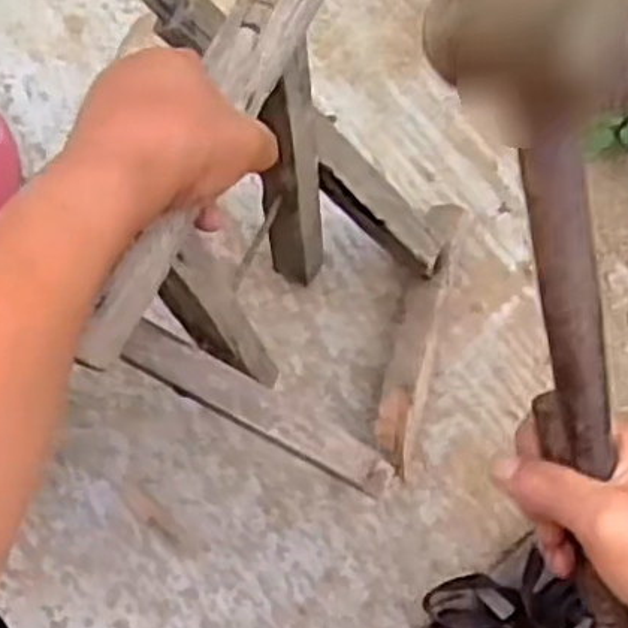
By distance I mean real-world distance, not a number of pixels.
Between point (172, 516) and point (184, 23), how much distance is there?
0.346 metres

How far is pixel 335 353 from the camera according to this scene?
68.2 cm

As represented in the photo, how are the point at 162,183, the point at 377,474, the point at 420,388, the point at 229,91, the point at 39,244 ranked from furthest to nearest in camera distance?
the point at 420,388
the point at 377,474
the point at 229,91
the point at 162,183
the point at 39,244

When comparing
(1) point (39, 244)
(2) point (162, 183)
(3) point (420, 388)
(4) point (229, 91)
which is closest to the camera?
(1) point (39, 244)

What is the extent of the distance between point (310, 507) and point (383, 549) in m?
0.061

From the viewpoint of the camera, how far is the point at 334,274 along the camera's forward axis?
26.80 inches

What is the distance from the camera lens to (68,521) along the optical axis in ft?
2.194

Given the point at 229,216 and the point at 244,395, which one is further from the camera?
the point at 229,216

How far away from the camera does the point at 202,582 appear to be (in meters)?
0.672

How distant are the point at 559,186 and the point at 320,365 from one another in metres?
0.358

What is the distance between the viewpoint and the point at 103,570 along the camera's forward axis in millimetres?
666

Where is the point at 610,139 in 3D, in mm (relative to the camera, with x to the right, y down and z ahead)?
(205, -120, 664)

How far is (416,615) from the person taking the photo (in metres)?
0.678

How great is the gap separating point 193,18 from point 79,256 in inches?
9.38

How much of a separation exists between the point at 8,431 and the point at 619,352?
525mm

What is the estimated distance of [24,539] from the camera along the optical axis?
2.179 feet

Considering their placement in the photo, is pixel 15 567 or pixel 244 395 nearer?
pixel 244 395

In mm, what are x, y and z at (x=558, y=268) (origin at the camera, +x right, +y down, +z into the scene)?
(90, -17, 354)

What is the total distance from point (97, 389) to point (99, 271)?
371 millimetres

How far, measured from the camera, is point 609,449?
38.9cm

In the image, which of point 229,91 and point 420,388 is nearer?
point 229,91

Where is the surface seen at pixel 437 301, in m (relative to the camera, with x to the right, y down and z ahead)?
(0.083, -0.009, 0.644)

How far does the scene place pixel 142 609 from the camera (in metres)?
0.668
